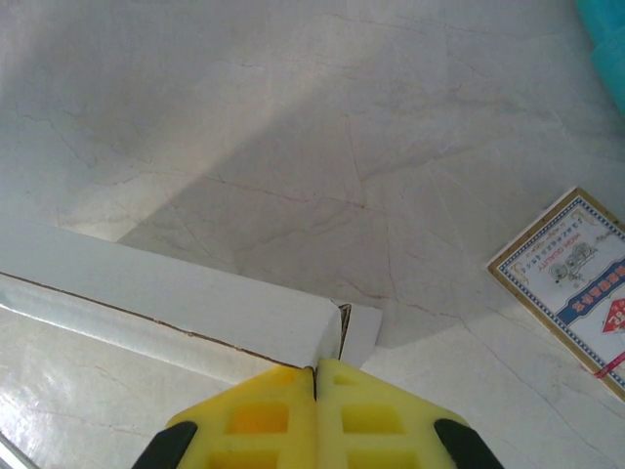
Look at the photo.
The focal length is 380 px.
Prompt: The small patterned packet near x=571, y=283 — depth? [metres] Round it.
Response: 0.18 m or so.

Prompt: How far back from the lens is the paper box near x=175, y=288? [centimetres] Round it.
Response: Roughly 11 cm from the viewpoint.

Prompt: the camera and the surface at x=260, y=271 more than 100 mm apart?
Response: yes

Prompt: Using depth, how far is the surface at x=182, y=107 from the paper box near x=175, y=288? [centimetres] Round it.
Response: It comes to 20 cm.

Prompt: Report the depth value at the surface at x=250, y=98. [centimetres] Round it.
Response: Its depth is about 26 cm.

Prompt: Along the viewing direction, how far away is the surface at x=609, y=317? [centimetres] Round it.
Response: 18 cm or so.

